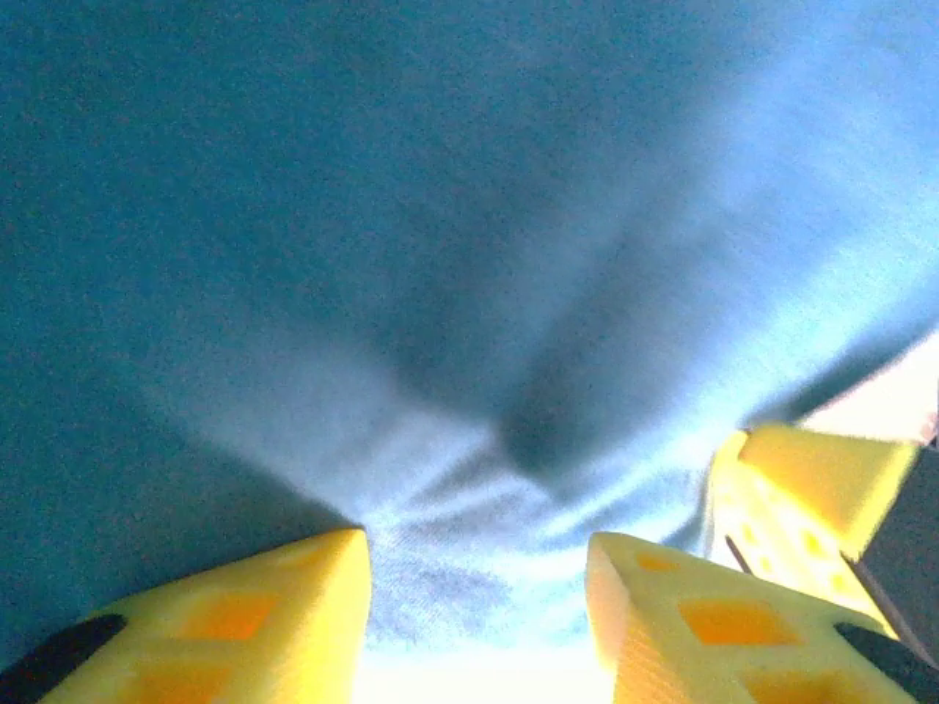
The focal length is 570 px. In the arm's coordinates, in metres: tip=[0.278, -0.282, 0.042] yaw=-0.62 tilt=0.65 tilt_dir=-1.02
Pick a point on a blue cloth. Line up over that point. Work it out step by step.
Blue cloth: at (445, 277)
Where the gripper would land: (430, 497)
Gap right in the image ≈ 0.008 m
Gap up in the image ≈ 0.041 m
Image right, in the arm's axes = (cos(yaw), sin(yaw)) = (cos(-0.62), sin(-0.62)) = (0.814, -0.581)
Image up, in the arm's axes = (-sin(yaw), cos(yaw)) = (0.581, 0.814)
Move = gap right * image right + gap up * image up = 0.008 * (0.814, -0.581) + 0.041 * (0.581, 0.814) = (0.030, 0.029) m
Goal = tip + move = (0.278, -0.282) + (0.030, 0.029) = (0.308, -0.253) m
Distance to move = sqrt(0.030^2 + 0.029^2) = 0.042 m
Lined up before moving (within 0.02 m)? 0.042 >= 0.02, so no
